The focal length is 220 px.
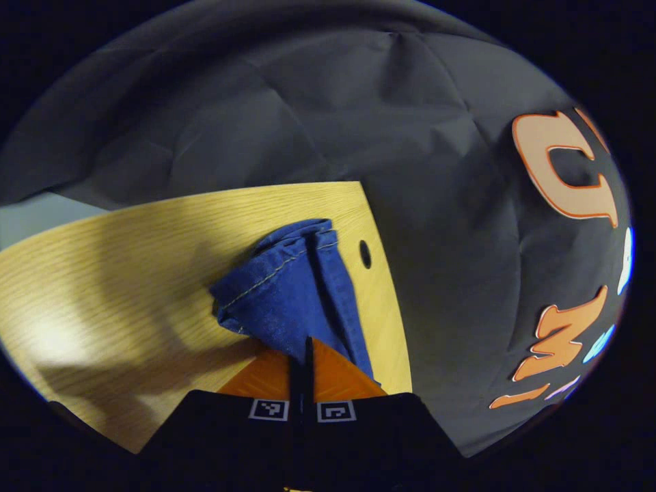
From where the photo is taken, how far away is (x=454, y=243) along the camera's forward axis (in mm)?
389

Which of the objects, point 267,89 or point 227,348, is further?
point 267,89

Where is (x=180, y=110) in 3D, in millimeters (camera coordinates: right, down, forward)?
(-347, -390, 345)

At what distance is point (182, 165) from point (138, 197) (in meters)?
0.263

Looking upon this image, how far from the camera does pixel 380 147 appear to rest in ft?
1.227

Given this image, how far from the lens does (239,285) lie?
11.7cm

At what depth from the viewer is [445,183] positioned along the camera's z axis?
351 mm

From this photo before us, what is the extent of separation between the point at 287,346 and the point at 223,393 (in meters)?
0.065

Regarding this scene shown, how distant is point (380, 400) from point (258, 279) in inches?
4.01

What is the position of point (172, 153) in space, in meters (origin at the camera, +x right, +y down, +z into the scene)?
(-0.412, -0.293, 0.432)

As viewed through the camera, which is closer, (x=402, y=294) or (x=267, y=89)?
(x=267, y=89)

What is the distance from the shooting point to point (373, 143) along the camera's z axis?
37.6 centimetres

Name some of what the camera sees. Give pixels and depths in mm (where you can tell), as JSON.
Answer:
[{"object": "table", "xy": [126, 273]}, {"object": "cuffs", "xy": [323, 240]}, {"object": "jeans", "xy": [283, 287], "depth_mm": 143}]

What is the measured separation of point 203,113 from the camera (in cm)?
37.0

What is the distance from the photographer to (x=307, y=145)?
17.24 inches

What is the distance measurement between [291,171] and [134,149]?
1.632 ft

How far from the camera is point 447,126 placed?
0.291 m

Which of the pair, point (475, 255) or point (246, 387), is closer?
point (246, 387)
